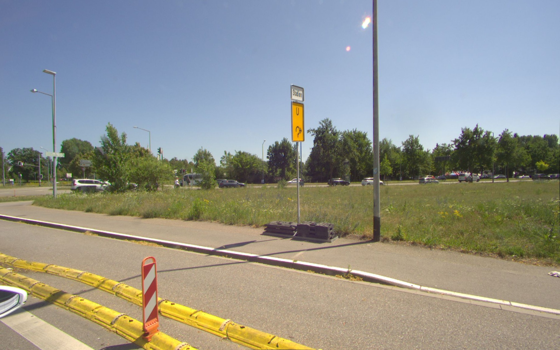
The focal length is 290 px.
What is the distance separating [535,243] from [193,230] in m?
8.00

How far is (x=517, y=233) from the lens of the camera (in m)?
6.48

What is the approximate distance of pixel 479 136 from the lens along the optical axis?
5277 centimetres

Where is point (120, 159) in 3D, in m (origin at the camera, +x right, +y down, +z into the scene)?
(-13.47, -1.67, 24.05)

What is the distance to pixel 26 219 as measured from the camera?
446 inches

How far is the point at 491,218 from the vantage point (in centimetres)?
907

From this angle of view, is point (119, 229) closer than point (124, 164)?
Yes

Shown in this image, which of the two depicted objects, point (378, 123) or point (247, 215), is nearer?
point (378, 123)

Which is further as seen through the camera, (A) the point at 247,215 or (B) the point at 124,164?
(B) the point at 124,164

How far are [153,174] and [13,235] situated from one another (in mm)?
19528

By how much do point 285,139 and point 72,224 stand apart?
202ft

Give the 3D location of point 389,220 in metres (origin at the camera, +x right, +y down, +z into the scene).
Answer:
(3.35, 1.19, 8.82)

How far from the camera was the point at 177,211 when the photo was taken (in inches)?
420

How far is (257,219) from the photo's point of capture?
336 inches

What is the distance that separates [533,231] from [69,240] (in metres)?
11.4

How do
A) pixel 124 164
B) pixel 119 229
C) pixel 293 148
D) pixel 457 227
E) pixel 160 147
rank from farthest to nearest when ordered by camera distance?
1. pixel 293 148
2. pixel 160 147
3. pixel 124 164
4. pixel 119 229
5. pixel 457 227

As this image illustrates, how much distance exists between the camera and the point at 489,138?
52.2 metres

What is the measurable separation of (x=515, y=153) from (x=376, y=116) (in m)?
67.2

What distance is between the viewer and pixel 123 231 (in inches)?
324

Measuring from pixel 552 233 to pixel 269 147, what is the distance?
212 feet

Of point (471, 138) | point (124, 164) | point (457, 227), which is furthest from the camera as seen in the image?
point (471, 138)

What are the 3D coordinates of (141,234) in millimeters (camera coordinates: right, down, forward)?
(-3740, 1401, 7736)

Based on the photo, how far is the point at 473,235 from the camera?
20.6ft
